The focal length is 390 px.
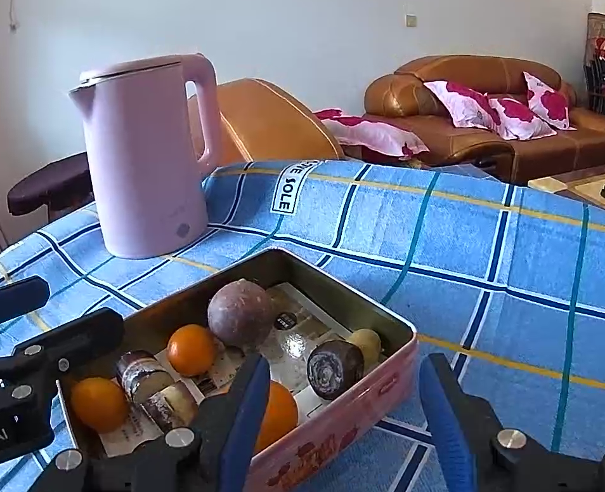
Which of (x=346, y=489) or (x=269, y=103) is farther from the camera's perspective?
(x=269, y=103)

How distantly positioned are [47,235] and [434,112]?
7.249 ft

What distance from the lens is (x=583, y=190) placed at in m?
1.227

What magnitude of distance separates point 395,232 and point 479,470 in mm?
309

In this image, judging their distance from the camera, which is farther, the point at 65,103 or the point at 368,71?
the point at 368,71

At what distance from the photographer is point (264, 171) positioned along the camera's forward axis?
0.468 m

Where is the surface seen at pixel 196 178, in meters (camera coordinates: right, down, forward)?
(-0.126, -0.080, 0.443)

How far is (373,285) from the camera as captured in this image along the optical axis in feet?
1.101

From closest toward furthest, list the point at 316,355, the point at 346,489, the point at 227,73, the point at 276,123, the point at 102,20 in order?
the point at 346,489, the point at 316,355, the point at 276,123, the point at 102,20, the point at 227,73

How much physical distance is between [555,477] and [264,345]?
0.786 feet

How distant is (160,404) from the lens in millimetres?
200

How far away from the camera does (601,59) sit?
254.6cm

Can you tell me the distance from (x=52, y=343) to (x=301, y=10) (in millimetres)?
2432

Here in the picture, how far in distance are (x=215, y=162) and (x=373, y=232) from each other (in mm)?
252

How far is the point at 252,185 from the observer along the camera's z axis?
1.549 feet

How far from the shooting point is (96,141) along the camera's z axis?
367mm

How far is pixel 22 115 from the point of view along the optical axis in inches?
66.10

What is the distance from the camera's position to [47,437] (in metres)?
0.096

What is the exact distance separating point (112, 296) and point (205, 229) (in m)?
0.151

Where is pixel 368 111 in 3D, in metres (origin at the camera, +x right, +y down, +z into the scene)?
(0.422, -0.889, 2.434)

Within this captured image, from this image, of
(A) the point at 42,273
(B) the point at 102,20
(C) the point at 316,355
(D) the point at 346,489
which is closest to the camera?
(D) the point at 346,489

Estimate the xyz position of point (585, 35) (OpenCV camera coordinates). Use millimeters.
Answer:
(2901, -2303, 2858)

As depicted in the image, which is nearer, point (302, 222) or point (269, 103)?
point (302, 222)
